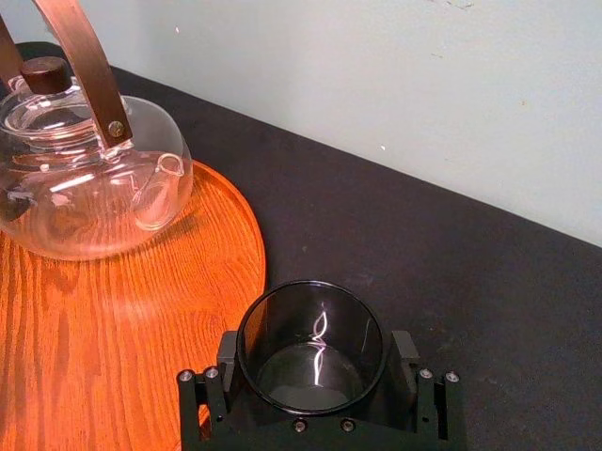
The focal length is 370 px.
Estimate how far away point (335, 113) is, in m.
0.360
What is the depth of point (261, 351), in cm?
18.8
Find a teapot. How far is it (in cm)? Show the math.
Location: (97, 163)
Edges: (96, 37), (96, 257)
Size in the image = 257 − 37 = 220 px
Real size ≈ 13.9 cm
Distance = focal length × real size ÷ size in the image = 370 × 13.9 ÷ 220 = 23.4 cm
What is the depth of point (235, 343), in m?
0.166
